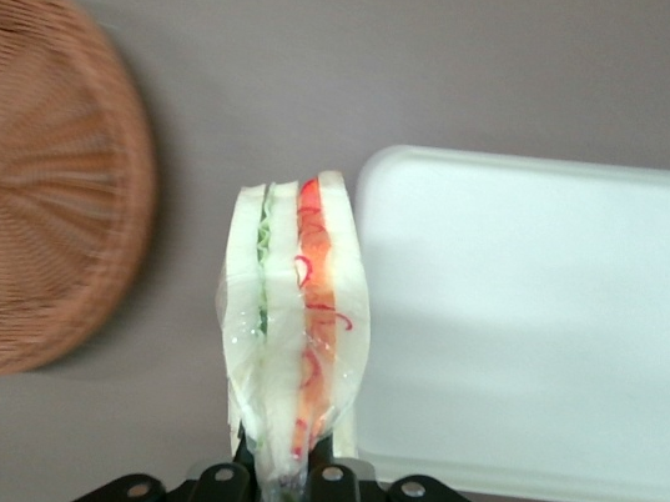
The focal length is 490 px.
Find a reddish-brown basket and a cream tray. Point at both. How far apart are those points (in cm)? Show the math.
Reddish-brown basket: pixel (13, 175), depth ≈ 36.8 cm
Cream tray: pixel (549, 324), depth ≈ 37.9 cm
Difference in the image plane ≈ 43.1 cm
Depth difference = 37.9 - 36.8 = 1.1 cm
Straight-line distance = √(difference in the image plane² + depth difference²) = √(43.1² + 1.1²) = 43.1 cm
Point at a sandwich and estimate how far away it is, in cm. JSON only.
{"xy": [293, 337], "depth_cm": 15.0}
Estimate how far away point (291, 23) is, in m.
0.358
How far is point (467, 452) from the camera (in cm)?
39.9
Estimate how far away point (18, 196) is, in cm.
37.0
